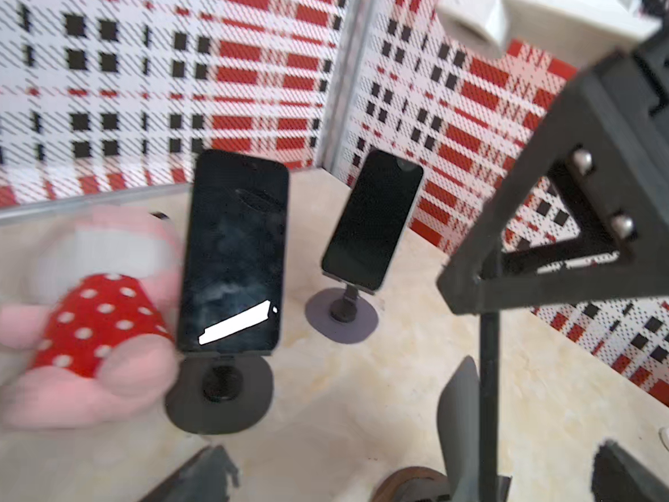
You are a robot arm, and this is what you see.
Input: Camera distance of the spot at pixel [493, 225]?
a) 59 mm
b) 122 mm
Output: b)
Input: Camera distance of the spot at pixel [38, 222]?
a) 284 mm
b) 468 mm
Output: b)
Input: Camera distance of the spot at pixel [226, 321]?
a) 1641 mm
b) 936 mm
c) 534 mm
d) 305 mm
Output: d)
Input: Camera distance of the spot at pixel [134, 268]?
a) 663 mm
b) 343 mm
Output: b)
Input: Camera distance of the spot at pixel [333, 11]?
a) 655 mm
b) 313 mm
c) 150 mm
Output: a)
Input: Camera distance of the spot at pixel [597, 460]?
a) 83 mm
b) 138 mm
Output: a)
